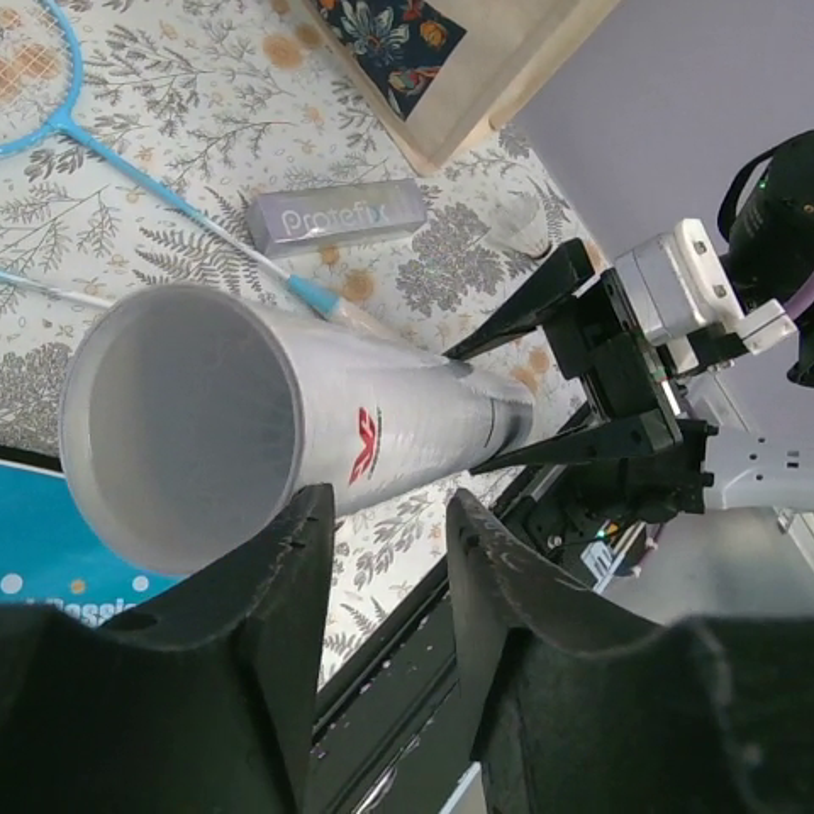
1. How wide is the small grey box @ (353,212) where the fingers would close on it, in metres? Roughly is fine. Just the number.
0.05
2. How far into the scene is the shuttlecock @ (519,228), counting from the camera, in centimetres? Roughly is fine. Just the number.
75
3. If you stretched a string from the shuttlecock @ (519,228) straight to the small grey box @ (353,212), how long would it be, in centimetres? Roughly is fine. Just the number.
24
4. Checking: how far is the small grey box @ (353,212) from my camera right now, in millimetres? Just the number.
583
